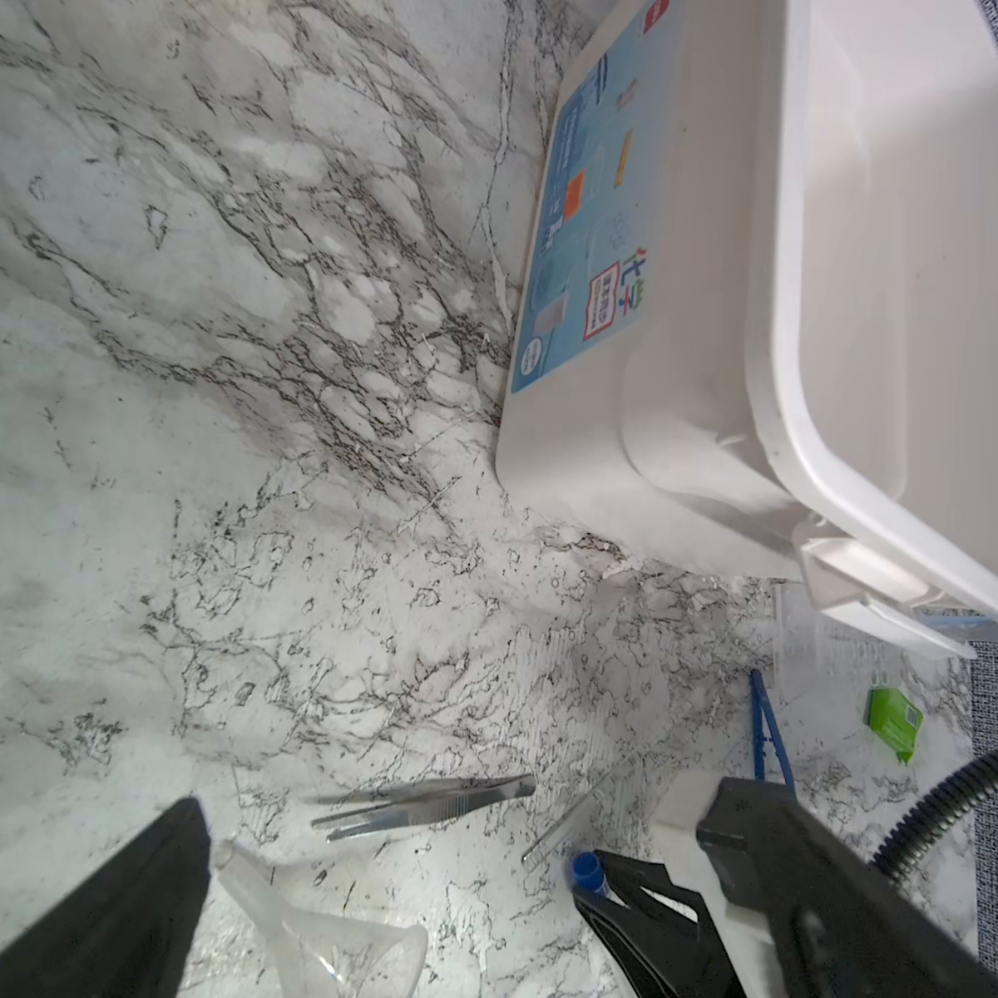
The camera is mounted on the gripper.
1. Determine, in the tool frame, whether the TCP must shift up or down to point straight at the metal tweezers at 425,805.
down
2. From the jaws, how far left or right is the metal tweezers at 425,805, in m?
left 0.023 metres
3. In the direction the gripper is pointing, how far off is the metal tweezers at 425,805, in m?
about 0.115 metres
